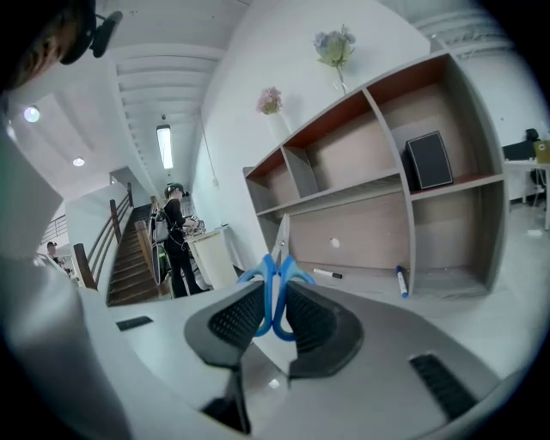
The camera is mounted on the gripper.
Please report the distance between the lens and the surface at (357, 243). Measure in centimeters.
The surface at (357, 243) has a depth from the camera of 43.2 cm.

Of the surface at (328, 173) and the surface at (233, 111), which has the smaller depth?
Of the surface at (328, 173) and the surface at (233, 111), the camera is closer to the surface at (328, 173).

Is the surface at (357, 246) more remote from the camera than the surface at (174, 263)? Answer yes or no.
no

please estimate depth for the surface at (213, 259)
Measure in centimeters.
The camera is separated from the surface at (213, 259) by 115.4 cm.

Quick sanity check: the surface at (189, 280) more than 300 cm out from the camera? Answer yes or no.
no

